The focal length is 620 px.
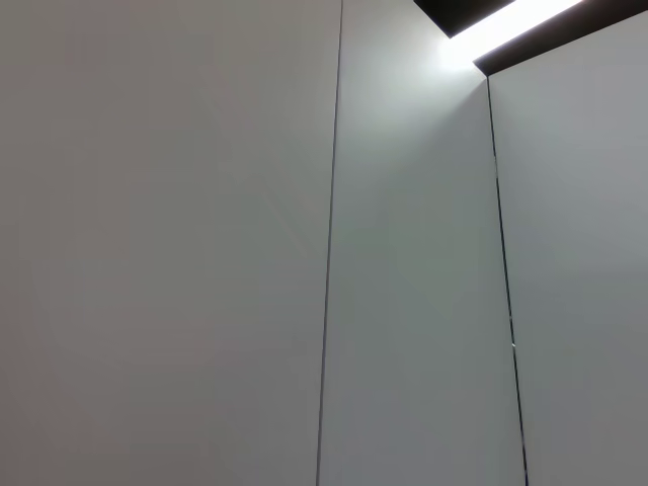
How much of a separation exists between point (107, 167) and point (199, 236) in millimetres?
94

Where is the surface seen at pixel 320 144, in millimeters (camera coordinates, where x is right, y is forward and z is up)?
(4, 683, 113)

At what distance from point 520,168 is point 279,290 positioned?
0.65 metres

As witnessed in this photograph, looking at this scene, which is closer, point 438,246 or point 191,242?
point 191,242

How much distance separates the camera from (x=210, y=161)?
1.779ft

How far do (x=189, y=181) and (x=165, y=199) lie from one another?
0.03 meters

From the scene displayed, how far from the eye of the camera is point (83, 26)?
0.47 metres

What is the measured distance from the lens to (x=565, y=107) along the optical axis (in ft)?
3.41

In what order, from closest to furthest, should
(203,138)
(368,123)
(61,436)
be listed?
(61,436), (203,138), (368,123)

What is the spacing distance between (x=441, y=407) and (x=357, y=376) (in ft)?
0.58

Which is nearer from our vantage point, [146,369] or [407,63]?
[146,369]

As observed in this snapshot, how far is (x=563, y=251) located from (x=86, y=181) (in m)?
0.76

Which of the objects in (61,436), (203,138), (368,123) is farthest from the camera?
(368,123)

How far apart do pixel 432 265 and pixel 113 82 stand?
1.633 feet

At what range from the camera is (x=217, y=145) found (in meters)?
0.55

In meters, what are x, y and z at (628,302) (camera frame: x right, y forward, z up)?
(0.434, 0.869, -0.079)

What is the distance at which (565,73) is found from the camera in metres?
1.06

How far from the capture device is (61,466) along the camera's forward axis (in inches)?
15.66

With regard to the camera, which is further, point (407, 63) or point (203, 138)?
point (407, 63)

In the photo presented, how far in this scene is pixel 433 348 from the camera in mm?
784

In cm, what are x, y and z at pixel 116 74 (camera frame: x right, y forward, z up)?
(-15.6, 48.4, 13.3)

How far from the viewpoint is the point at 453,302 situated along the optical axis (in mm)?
858

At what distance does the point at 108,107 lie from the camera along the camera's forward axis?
0.47 meters
